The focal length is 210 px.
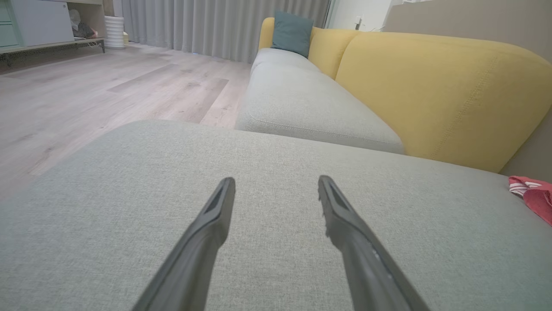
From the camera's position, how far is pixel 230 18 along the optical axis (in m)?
3.124

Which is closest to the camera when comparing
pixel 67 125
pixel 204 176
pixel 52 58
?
pixel 204 176

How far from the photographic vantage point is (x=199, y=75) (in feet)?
7.409

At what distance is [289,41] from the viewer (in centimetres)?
245.9

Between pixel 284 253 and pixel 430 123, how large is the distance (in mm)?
696

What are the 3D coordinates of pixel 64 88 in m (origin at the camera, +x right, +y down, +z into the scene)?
(-1.437, -0.517, 1.363)

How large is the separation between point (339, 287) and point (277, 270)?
2.36 inches

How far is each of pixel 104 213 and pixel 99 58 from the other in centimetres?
276.7

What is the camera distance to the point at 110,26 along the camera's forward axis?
8.032 feet

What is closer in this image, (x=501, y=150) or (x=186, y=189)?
(x=186, y=189)

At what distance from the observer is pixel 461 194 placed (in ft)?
1.207

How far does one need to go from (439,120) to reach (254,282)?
72.7cm

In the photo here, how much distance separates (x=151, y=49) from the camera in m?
2.958

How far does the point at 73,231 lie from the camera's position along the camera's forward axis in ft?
0.646

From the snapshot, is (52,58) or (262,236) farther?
(52,58)

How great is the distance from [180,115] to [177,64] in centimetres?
158.7

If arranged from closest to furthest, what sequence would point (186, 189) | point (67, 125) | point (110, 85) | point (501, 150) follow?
point (186, 189) < point (501, 150) < point (67, 125) < point (110, 85)

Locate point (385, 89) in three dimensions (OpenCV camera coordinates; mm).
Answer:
(486, -334, 922)

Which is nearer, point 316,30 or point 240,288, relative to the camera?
point 240,288

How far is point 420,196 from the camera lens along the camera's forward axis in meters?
0.335

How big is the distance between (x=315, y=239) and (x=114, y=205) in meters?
0.228

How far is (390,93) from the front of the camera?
880 mm

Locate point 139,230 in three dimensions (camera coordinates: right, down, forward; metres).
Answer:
(-0.138, 0.066, 0.209)
